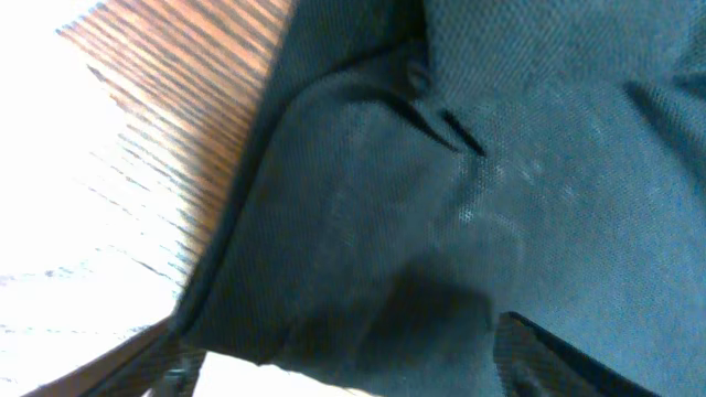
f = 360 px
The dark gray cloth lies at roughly 0.092m from the camera.
